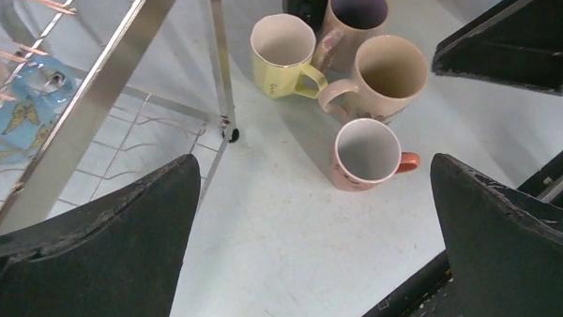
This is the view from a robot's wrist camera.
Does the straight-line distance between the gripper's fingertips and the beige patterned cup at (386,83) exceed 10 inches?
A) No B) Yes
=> B) Yes
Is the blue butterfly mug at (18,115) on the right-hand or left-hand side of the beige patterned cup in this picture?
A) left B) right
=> A) left
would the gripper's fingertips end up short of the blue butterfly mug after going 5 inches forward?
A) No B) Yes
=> B) Yes
